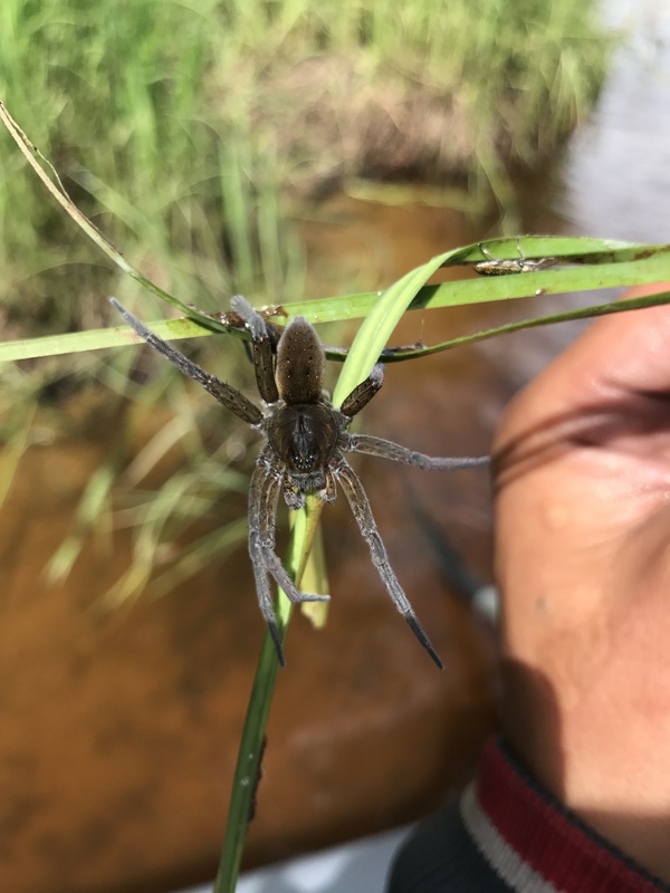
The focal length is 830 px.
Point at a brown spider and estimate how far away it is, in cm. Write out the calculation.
Location: (302, 449)
Edge pixels: (231, 301), (439, 666)
Size in the image = sqrt((439 - 231)**2 + (666 - 301)**2) = 420 px
Physical size ~ 5.1 cm
Depth = focal length * physical size / size in the image = 830 * 5.1 / 420 = 10.1 cm
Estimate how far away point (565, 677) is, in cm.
11.2
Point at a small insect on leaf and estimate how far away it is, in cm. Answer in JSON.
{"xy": [511, 263], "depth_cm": 8.6}
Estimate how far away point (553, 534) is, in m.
0.12
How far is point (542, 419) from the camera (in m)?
0.14
